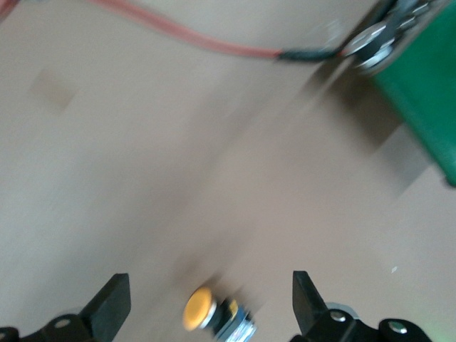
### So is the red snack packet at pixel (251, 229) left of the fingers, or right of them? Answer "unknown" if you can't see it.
unknown

